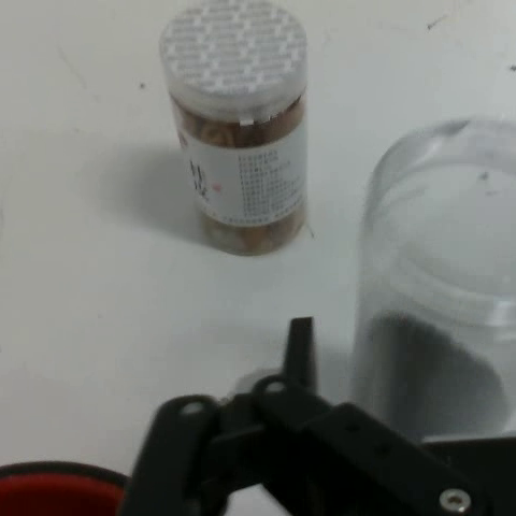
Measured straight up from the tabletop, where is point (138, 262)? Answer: 0 centimetres
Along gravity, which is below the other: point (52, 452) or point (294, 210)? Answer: Point (52, 452)
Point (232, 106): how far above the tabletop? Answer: 11 centimetres
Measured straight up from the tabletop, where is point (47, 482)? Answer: 6 centimetres
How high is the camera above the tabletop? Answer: 30 centimetres
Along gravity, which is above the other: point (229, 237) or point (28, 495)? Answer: Point (28, 495)
